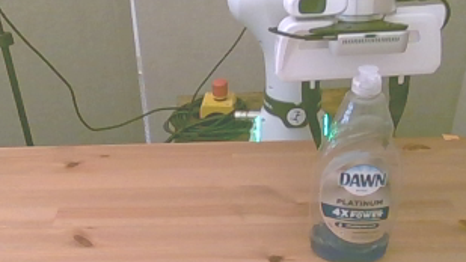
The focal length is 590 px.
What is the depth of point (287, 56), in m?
0.709
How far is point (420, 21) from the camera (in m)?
0.687
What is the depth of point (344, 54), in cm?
70.7
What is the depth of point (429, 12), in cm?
68.4
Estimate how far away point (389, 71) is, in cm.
71.5
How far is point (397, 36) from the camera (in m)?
0.698
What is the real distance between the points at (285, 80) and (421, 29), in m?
0.166
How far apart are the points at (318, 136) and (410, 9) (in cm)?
18.4
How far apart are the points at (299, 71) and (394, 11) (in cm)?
12.6
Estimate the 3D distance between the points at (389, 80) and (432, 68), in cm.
5.0
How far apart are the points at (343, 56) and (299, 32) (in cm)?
6.2
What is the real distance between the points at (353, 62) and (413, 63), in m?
0.072
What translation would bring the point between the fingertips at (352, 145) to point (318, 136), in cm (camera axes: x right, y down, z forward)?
-4.7, -1.1, -1.6
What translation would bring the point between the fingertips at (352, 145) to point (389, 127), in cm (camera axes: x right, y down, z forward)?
4.2, -2.1, -2.4
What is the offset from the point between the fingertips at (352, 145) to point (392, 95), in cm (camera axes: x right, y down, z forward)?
4.0, -5.9, -4.3
